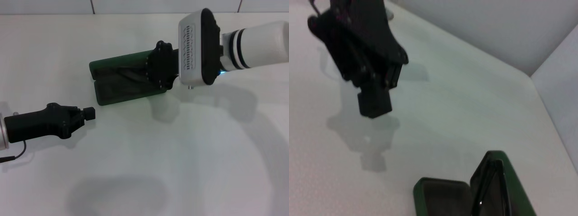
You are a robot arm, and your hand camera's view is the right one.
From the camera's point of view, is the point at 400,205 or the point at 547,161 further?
the point at 547,161

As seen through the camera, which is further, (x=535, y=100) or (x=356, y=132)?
(x=535, y=100)

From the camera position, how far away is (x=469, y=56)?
0.666m

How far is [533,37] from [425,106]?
43.7cm

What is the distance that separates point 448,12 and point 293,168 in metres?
0.539

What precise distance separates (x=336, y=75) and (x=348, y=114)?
0.071 metres

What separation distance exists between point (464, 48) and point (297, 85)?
1.465ft

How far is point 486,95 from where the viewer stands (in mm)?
565

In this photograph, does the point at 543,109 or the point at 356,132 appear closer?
the point at 356,132

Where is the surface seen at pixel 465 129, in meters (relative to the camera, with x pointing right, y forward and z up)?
(0.046, 0.440, -0.034)

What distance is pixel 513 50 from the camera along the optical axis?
735 millimetres

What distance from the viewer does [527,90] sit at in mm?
708

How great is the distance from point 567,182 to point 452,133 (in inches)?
9.69

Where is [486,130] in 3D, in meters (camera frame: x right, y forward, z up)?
(0.087, 0.471, -0.038)

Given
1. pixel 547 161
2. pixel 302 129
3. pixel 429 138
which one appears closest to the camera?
pixel 302 129

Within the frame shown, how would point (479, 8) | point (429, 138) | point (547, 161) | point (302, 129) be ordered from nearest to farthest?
point (302, 129), point (429, 138), point (547, 161), point (479, 8)

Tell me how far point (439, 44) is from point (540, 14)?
273 mm

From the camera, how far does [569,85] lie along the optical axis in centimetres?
64.7

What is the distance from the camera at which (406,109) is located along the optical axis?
395 mm

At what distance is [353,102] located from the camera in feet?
1.154

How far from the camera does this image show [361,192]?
27.0 cm

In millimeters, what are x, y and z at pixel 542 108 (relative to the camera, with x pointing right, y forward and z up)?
(261, 680, 1)

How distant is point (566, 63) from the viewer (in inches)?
26.72
